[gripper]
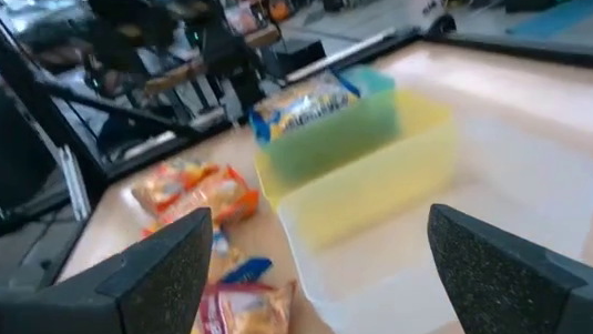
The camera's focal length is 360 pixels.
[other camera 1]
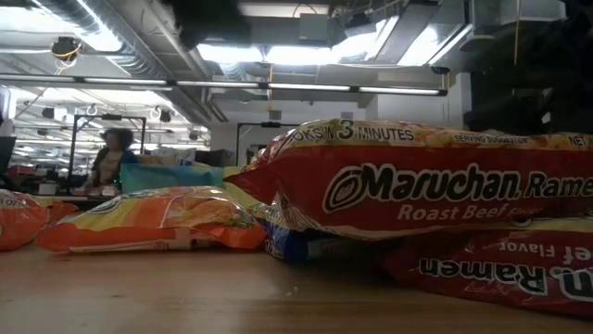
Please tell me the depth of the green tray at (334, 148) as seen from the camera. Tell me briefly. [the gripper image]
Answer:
Around 16.9 inches.
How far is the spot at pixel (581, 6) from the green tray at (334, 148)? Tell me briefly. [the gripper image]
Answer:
Approximately 138.9 inches.
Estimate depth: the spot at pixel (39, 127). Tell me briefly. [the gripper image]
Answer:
About 25.3 inches.
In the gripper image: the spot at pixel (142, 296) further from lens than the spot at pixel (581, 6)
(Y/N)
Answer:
N
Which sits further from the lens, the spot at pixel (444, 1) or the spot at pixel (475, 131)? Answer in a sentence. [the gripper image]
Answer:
The spot at pixel (444, 1) is further away.
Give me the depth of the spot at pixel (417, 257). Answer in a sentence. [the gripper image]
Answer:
I'd say 11.2 inches.
